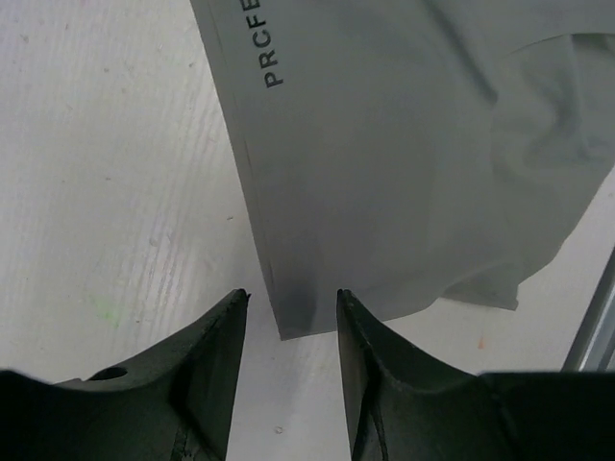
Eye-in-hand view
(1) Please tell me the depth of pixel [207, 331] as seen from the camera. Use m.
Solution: Approx. 0.098m
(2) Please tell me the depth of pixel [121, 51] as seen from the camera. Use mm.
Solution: Approx. 152mm
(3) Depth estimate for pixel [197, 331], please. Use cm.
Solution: Approx. 9.7cm
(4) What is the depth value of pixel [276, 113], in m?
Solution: Approx. 0.165m
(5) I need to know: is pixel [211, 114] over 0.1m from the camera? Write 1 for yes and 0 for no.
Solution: 1
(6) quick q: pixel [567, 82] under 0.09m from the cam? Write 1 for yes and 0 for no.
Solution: 0
